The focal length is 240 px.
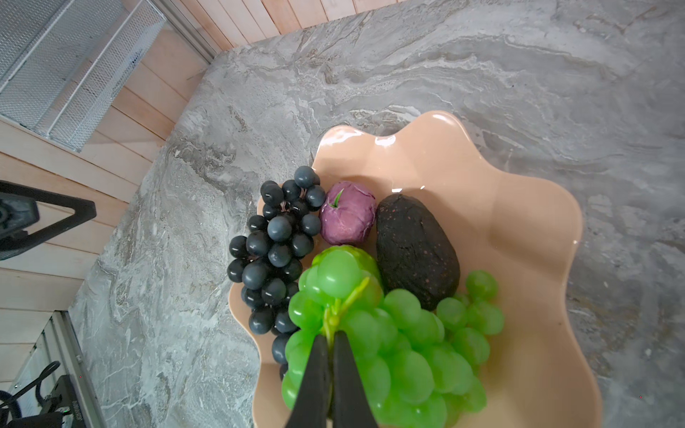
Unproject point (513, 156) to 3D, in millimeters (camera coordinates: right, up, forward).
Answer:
(168, 44, 213)

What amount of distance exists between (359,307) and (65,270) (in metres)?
0.793

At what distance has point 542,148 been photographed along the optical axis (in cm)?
20.5

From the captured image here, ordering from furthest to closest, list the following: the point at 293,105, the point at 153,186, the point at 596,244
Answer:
the point at 153,186, the point at 293,105, the point at 596,244

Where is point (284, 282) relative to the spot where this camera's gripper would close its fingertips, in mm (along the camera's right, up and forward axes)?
(-32, -3, 95)

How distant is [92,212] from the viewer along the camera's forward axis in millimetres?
232

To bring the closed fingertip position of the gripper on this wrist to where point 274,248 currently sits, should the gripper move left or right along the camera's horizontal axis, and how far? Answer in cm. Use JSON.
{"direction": "left", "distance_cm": 3.9}

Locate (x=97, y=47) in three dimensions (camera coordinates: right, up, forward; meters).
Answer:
(-0.498, 0.332, 0.523)

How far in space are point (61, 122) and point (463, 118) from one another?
644 mm

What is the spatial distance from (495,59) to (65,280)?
92.0 cm

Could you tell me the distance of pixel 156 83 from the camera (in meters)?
0.640

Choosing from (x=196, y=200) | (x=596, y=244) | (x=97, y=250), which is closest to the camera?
(x=596, y=244)

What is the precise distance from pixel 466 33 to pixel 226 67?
1.778ft

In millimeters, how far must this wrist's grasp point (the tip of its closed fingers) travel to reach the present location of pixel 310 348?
10

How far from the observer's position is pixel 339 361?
76 mm

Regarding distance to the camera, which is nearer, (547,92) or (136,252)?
(547,92)

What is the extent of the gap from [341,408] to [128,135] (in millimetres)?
786

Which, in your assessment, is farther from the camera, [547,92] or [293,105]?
[293,105]

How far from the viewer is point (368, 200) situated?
0.207 meters

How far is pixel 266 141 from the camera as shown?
40.4 centimetres

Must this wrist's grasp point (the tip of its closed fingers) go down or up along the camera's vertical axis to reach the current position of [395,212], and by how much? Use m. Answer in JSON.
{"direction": "up", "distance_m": 0.048}

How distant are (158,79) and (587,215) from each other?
0.856 meters

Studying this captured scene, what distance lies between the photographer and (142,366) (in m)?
0.347

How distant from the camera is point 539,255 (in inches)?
5.53

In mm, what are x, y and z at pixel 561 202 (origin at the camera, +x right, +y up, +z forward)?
(129, 4, 131)

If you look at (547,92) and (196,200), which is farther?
(196,200)

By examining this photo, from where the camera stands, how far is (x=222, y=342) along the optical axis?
293 millimetres
